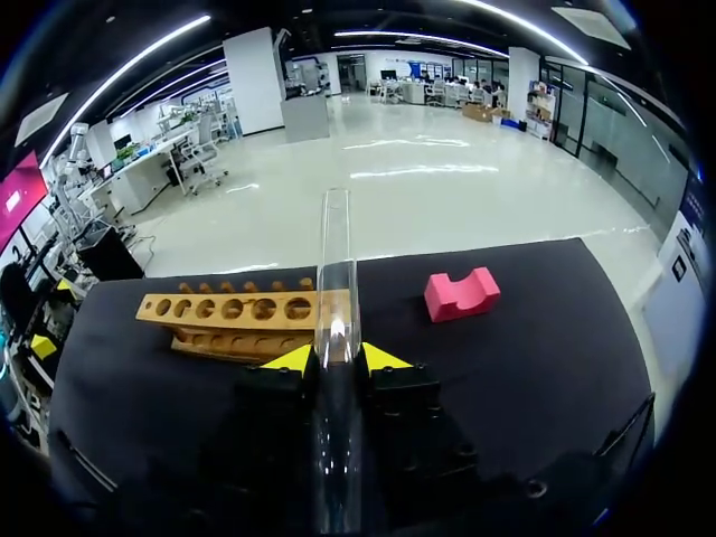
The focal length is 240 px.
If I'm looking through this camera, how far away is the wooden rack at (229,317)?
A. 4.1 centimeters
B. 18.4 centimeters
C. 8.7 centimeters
B
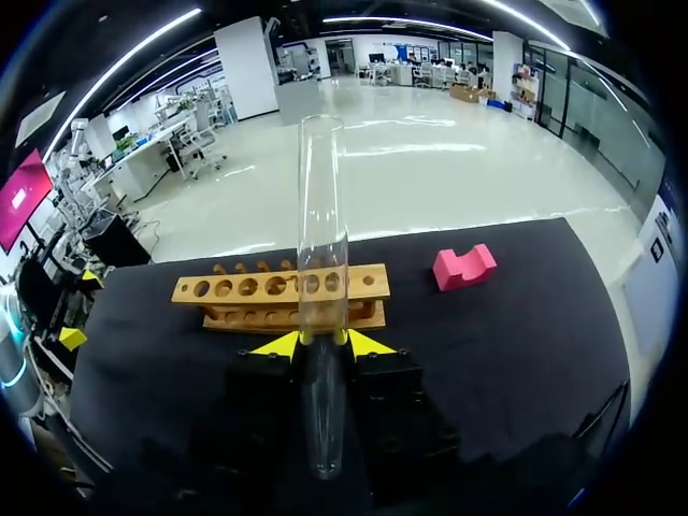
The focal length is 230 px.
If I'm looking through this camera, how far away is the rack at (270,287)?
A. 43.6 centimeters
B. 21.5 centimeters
B
